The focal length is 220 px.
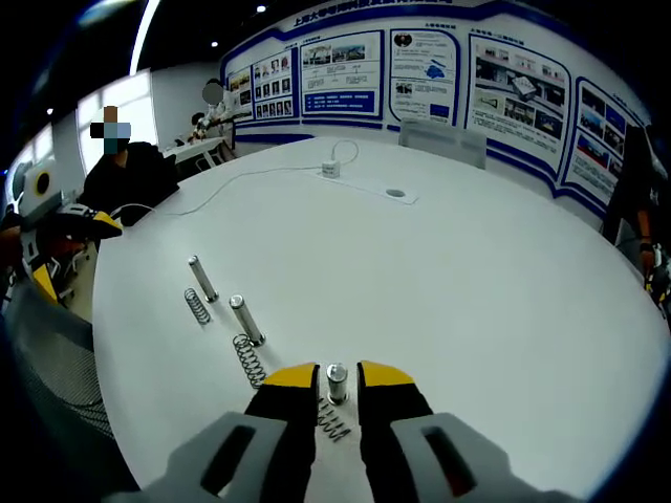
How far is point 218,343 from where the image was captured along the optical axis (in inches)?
7.05

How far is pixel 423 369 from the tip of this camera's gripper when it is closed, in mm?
83

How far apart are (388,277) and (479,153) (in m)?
0.953

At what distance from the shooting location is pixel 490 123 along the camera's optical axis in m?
1.275

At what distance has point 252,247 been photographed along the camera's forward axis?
0.296 m

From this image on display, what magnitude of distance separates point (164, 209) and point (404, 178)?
25.35 inches

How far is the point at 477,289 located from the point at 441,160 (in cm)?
72.1

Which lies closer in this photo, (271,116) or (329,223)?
(329,223)

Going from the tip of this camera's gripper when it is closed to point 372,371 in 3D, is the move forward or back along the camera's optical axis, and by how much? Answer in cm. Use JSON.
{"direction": "back", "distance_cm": 3.3}

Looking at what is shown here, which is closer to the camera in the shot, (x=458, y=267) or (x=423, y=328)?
(x=423, y=328)

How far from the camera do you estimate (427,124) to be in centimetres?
82.7

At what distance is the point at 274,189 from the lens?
1.535 ft

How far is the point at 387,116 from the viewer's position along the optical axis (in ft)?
6.070

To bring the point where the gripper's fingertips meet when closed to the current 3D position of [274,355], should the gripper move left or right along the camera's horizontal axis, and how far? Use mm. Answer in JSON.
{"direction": "left", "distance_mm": 61}

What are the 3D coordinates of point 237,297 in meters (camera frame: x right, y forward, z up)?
(-0.076, 0.152, -0.028)

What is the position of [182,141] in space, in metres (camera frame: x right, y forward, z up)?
(-2.242, 2.240, 1.686)

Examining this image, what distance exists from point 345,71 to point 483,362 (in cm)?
266.8

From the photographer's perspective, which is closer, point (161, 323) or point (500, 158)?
point (161, 323)

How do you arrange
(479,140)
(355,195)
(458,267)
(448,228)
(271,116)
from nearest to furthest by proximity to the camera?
(458,267) < (448,228) < (355,195) < (479,140) < (271,116)

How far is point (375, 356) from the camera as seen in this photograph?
17.5 centimetres

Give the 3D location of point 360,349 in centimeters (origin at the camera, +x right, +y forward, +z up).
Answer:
(1.8, 18.1, -7.8)

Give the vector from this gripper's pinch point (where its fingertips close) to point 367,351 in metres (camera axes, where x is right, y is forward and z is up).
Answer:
(0.020, 0.054, -0.018)

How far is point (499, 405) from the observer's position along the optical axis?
12.2 centimetres

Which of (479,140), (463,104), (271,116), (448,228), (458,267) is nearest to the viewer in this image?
(458,267)

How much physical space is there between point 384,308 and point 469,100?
2.053m

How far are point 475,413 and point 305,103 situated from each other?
10.151 feet

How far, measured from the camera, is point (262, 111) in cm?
280.7
